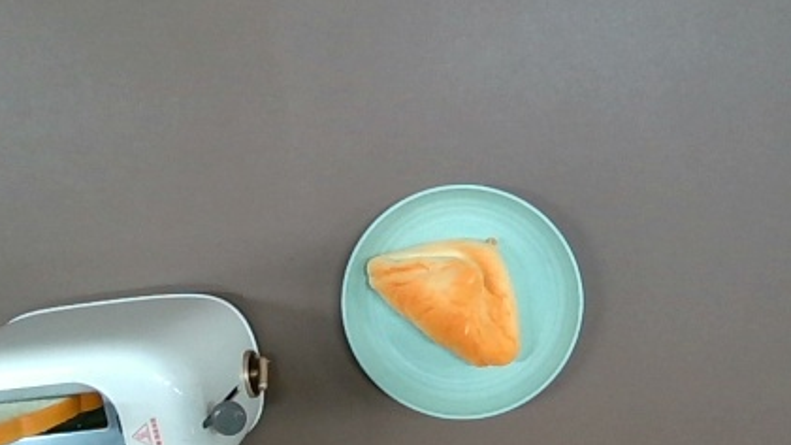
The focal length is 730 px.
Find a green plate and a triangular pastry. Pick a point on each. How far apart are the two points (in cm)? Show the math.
Green plate: pixel (400, 368), depth: about 63.1 cm
Triangular pastry: pixel (454, 304), depth: about 57.9 cm
Difference in the image plane: about 7.4 cm
Depth difference = 63.1 - 57.9 = 5.2 cm
Straight-line distance = sqrt(difference in the image plane^2 + depth difference^2) = sqrt(7.4^2 + 5.2^2) = 9.0 cm
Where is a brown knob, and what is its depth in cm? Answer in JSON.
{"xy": [257, 374], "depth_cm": 60.0}
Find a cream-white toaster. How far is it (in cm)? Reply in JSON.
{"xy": [117, 368], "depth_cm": 47.6}
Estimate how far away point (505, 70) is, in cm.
58.7
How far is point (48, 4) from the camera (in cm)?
58.3
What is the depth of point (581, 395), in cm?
64.2
